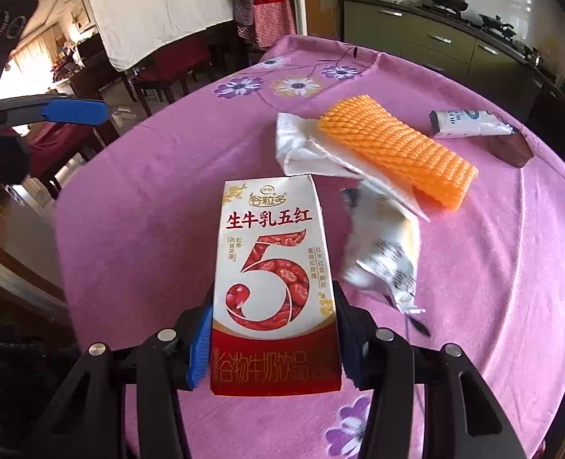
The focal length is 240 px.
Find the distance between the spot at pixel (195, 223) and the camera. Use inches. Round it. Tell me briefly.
It's roughly 7 inches from the lens.
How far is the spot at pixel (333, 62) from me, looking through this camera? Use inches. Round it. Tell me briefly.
About 13 inches.
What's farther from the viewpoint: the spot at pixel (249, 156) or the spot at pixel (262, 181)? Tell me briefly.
The spot at pixel (249, 156) is further.
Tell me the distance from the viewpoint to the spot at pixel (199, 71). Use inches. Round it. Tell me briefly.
It's about 54 inches away.
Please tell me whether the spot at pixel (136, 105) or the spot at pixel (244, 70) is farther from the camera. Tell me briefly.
It's the spot at pixel (136, 105).
